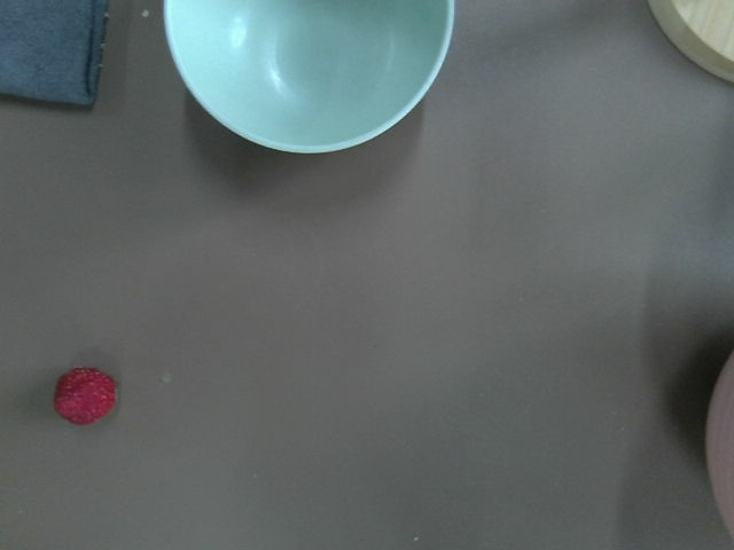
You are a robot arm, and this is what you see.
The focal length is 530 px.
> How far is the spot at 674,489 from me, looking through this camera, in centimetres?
30.5 cm
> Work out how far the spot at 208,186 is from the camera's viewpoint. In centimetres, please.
30.8 cm
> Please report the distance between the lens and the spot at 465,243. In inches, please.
12.0 in
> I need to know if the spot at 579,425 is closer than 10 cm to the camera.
Nope
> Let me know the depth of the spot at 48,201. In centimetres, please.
31.1 cm
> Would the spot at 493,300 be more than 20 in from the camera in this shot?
Nope
